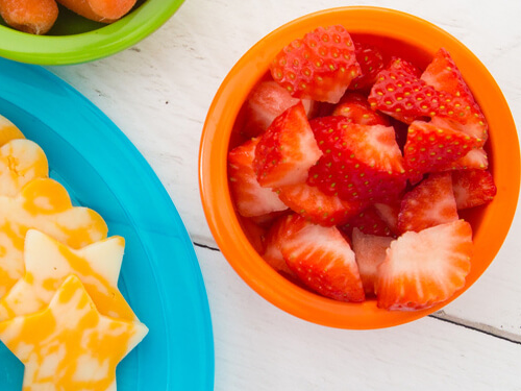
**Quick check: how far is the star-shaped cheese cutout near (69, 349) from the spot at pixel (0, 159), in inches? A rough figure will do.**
roughly 2 in

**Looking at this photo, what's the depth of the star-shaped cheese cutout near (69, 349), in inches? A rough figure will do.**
roughly 8 in

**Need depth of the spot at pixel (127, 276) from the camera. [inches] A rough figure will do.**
roughly 9 in

